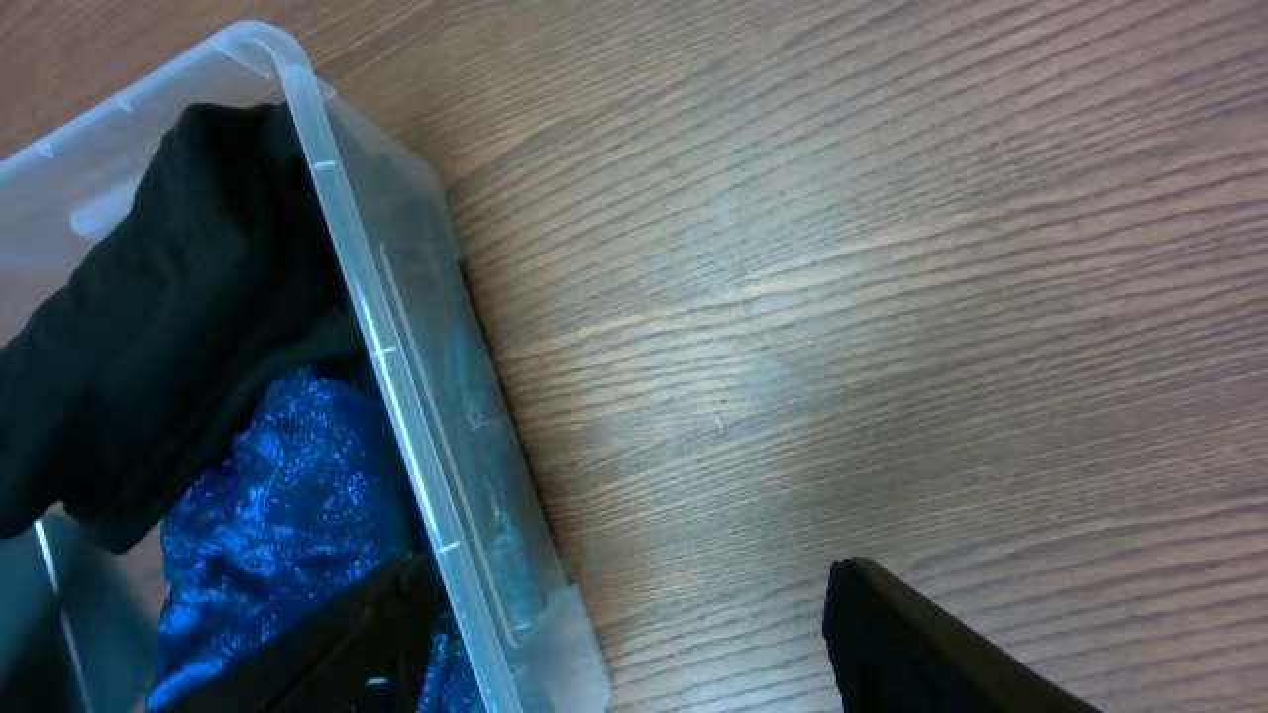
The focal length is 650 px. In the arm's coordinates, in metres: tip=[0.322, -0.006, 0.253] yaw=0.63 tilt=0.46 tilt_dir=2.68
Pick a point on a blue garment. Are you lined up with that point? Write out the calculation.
Blue garment: at (288, 523)
Spot straight below the gripper: (739, 406)
Offset right in the image ≈ -0.190 m
Offset up in the image ≈ -0.046 m
Image right, in the arm's axes = (cos(yaw), sin(yaw)) = (cos(0.63), sin(0.63)) = (0.808, 0.589)
Image up, in the arm's axes = (-sin(yaw), cos(yaw)) = (-0.589, 0.808)
Move = offset right × image right + offset up × image up = -0.190 × (0.808, 0.589) + (-0.046) × (-0.589, 0.808) = (-0.126, -0.149) m
Goal = tip + move = (0.322, -0.006) + (-0.126, -0.149) = (0.196, -0.155) m
Distance to move = √((-0.126)² + (-0.149)²) = 0.195 m
Lined up (within 0.02 m)? 0.195 ≥ 0.02, so no
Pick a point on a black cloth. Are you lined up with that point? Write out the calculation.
Black cloth: at (201, 305)
Spot straight below the gripper: (739, 406)
Offset right in the image ≈ -0.211 m
Offset up in the image ≈ 0.050 m
Image right, in the arm's axes = (cos(yaw), sin(yaw)) = (cos(0.63), sin(0.63)) = (0.808, 0.589)
Image up, in the arm's axes = (-sin(yaw), cos(yaw)) = (-0.589, 0.808)
Move = offset right × image right + offset up × image up = -0.211 × (0.808, 0.589) + 0.050 × (-0.589, 0.808) = (-0.200, -0.084) m
Goal = tip + move = (0.322, -0.006) + (-0.200, -0.084) = (0.122, -0.090) m
Distance to move = √((-0.200)² + (-0.084)²) = 0.217 m
Lined up (within 0.02 m)? 0.217 ≥ 0.02, so no
